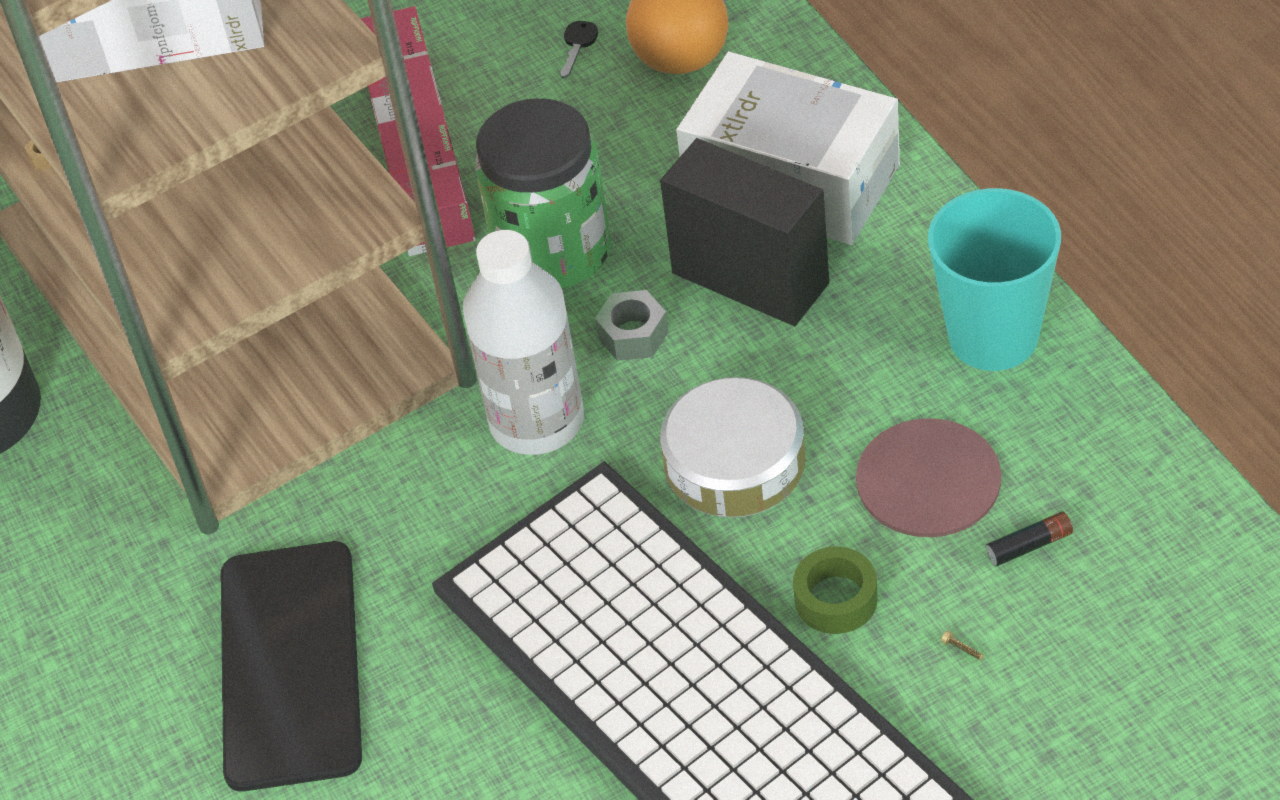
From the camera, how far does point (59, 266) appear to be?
68.79 inches

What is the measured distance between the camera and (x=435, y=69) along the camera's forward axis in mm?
1851

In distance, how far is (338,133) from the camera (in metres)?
1.609

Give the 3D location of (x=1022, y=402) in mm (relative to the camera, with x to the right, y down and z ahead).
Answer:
(231, 2, 1618)

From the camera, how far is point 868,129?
5.539 feet

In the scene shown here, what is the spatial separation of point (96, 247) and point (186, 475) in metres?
0.199

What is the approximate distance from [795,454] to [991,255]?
186mm

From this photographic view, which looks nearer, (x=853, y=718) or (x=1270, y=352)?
(x=853, y=718)

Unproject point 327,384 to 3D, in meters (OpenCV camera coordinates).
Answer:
(-0.194, -0.010, 1.662)

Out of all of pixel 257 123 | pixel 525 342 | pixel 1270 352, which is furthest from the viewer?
pixel 1270 352

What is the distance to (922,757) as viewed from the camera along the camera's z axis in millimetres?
1454

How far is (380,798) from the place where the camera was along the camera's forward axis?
1487 millimetres

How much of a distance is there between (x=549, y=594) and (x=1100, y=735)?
0.321 metres

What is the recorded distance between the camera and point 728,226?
163.6 cm

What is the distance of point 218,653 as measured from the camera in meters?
1.559

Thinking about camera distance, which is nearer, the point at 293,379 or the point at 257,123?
the point at 257,123

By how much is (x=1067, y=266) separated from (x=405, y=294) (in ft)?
3.763
